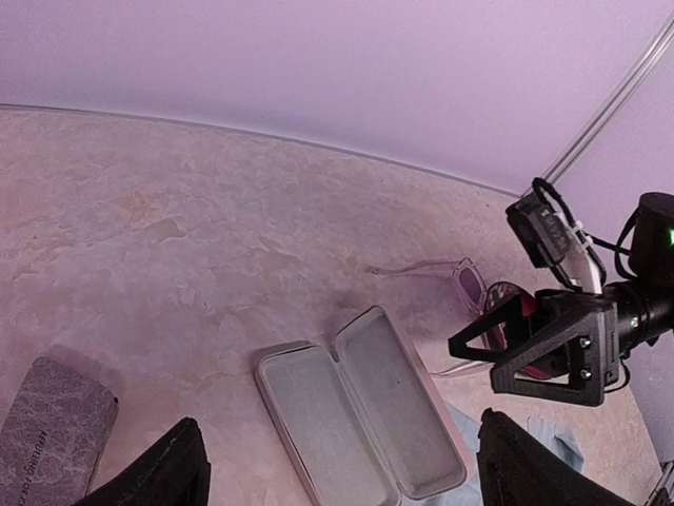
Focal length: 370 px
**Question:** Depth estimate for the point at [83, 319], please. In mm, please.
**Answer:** 253 millimetres

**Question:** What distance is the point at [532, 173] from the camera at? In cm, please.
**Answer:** 80.8 centimetres

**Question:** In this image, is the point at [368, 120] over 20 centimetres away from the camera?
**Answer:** yes

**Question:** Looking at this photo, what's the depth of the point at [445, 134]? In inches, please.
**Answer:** 25.3 inches

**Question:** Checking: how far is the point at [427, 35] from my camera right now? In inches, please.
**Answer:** 18.5 inches

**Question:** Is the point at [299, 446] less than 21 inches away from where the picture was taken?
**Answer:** yes

